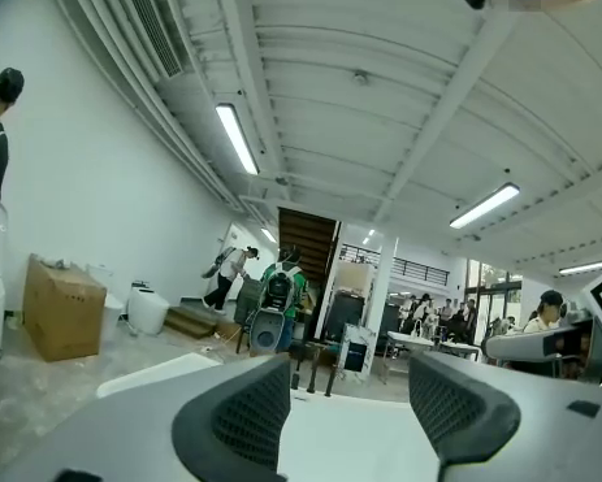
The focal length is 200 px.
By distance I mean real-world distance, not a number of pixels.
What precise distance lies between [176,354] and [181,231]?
216.9cm

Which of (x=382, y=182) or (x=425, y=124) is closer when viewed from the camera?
(x=425, y=124)

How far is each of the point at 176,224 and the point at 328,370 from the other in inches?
139.40

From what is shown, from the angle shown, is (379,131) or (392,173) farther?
(392,173)

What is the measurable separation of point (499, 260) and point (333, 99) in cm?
467.6

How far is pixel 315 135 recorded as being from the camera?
7.526 ft

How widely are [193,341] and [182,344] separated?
0.857 ft

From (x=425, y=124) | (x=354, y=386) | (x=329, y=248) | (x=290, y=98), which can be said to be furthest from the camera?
(x=329, y=248)

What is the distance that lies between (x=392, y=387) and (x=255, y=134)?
414.2 cm

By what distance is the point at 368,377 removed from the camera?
2615 mm

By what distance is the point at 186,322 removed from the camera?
3106mm

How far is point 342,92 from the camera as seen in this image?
1609 millimetres

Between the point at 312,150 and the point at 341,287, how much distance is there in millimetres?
3554

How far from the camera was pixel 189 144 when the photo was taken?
259.8cm

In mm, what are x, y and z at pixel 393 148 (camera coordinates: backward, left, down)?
(-2003, -1006, -1095)

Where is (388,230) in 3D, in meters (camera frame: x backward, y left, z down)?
(-3.482, -1.635, -0.223)

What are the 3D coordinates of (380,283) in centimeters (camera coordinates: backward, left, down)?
(-317.8, -137.1, 74.9)

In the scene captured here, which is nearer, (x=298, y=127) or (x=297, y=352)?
(x=298, y=127)

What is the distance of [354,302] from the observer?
3386 millimetres

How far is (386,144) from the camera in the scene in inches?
78.72

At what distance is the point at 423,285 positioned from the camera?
4.319 m

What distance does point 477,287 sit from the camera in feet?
13.582

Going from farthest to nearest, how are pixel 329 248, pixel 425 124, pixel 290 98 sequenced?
pixel 329 248 → pixel 290 98 → pixel 425 124
